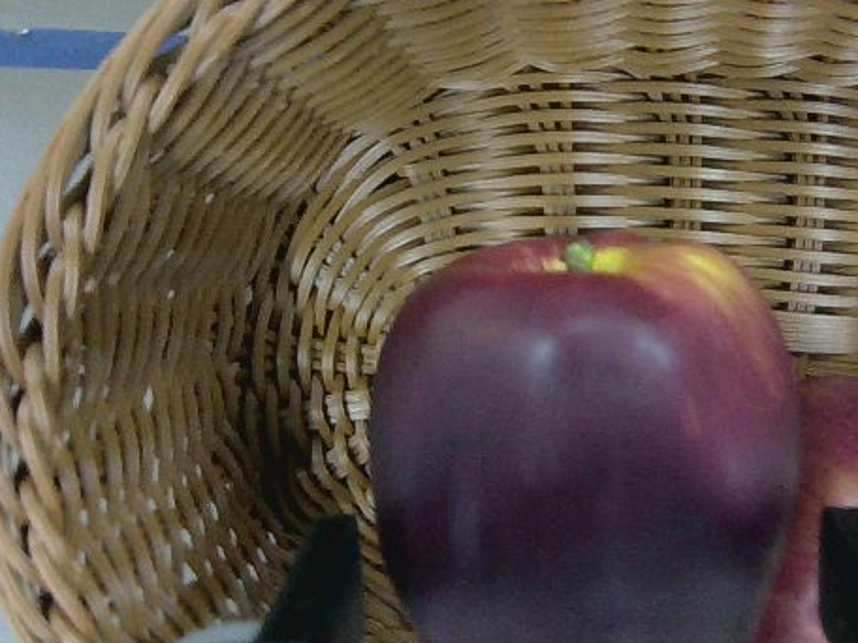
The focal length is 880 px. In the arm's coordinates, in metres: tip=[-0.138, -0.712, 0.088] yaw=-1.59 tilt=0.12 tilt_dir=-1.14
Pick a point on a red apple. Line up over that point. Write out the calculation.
Red apple: pixel (586, 452)
Spot straight below the gripper: (585, 542)
Error right in the image ≈ -0.001 m
Error up in the image ≈ 0.019 m
Image right, in the arm's axes = (cos(yaw), sin(yaw)) = (cos(-1.59), sin(-1.59)) = (-0.019, -1.000)
Image up, in the arm's axes = (-sin(yaw), cos(yaw)) = (1.000, -0.019)
Move = error right * image right + error up * image up = -0.001 * (-0.019, -1.000) + 0.019 * (1.000, -0.019) = (0.019, 0.001) m
Target = tip + move = (-0.138, -0.712) + (0.019, 0.001) = (-0.119, -0.711) m
Distance to move = sqrt(0.019^2 + 0.001^2) = 0.019 m
Already lined up (within 0.02 m)? 0.019 < 0.02, so yes
